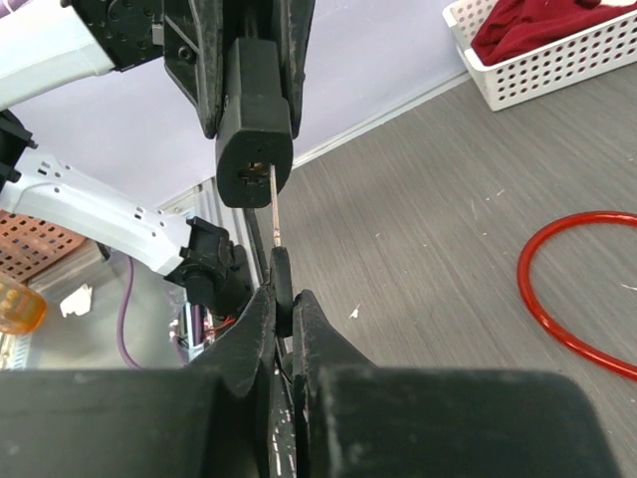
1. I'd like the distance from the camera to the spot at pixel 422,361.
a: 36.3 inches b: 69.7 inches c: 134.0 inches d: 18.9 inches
d
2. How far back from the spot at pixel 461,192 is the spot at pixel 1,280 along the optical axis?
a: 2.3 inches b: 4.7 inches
b
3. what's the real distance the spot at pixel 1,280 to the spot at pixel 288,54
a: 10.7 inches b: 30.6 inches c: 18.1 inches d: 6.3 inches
b
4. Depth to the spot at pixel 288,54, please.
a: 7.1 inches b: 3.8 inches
a
